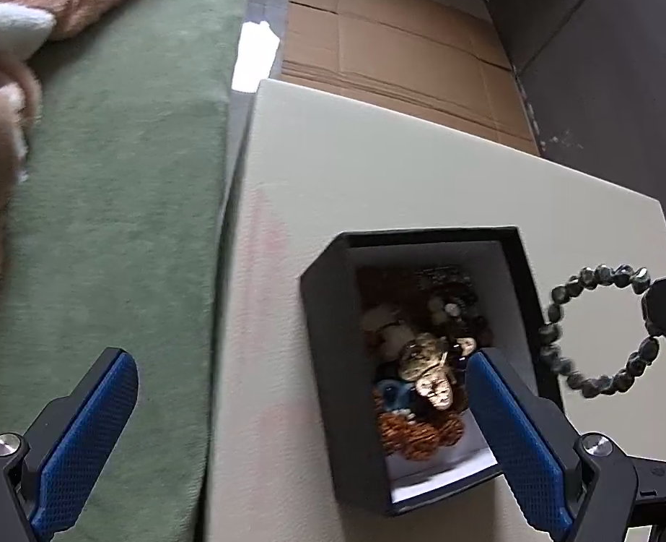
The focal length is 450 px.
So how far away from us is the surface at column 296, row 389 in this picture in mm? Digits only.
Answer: 205
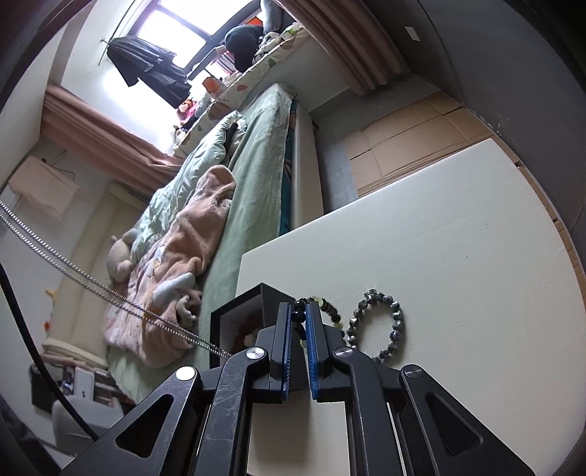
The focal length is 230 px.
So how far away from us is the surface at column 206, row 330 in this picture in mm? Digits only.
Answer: 379
